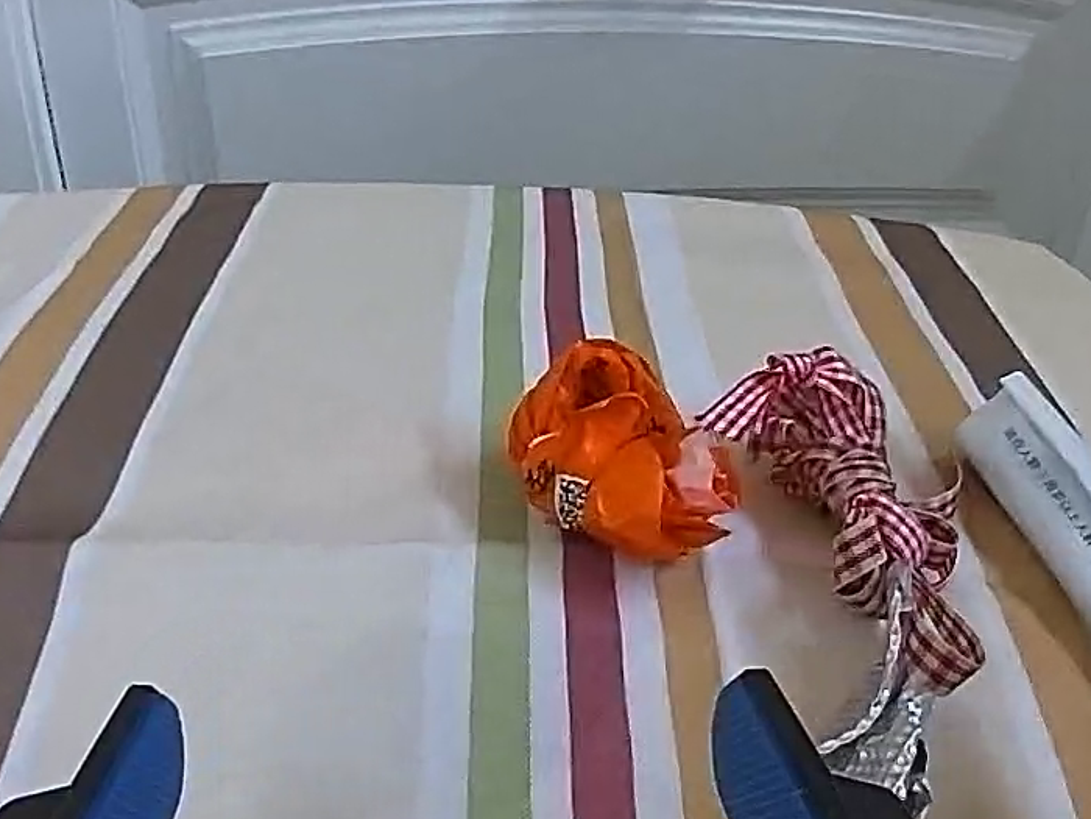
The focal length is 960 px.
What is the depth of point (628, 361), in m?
0.221
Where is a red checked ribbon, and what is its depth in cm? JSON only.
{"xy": [862, 504], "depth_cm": 20.5}
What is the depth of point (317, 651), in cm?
20.2
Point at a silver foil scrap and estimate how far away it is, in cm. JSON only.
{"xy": [878, 738], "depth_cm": 16.4}
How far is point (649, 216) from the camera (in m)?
0.368
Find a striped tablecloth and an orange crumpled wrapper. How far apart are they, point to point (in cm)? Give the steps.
Striped tablecloth: at (122, 535), depth ≈ 22.9 cm
Orange crumpled wrapper: at (613, 473), depth ≈ 20.7 cm
Offset in the image plane ≈ 11.9 cm
Depth offset = 22.9 - 20.7 = 2.2 cm
Straight-line distance = sqrt(offset in the image plane^2 + depth offset^2) = sqrt(11.9^2 + 2.2^2) = 12.1 cm
